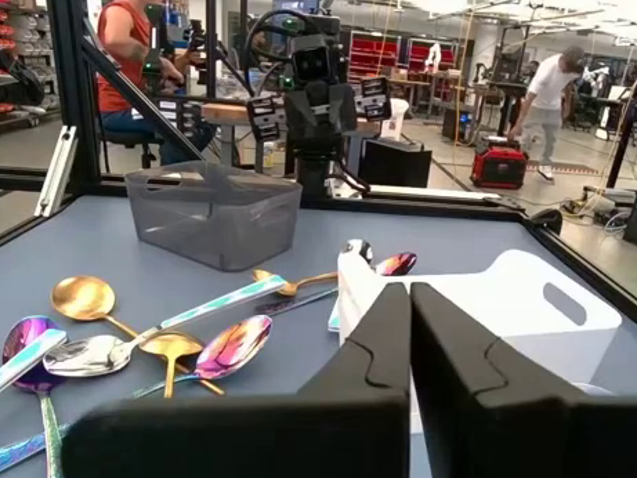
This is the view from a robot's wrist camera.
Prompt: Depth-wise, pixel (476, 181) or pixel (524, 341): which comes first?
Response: Pixel (524, 341).

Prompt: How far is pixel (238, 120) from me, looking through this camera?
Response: 6.4 ft.

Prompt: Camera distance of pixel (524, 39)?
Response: 13.8 ft.

